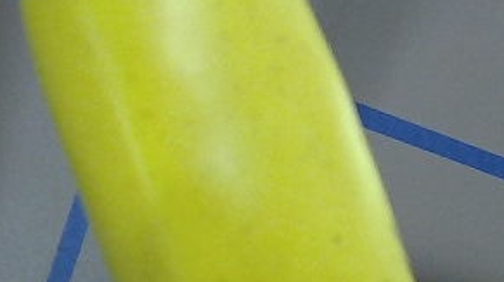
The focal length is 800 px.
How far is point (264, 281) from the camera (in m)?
0.10
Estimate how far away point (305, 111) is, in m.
0.10
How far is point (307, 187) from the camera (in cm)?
9.8
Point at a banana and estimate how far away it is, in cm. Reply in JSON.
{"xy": [206, 118], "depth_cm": 9.6}
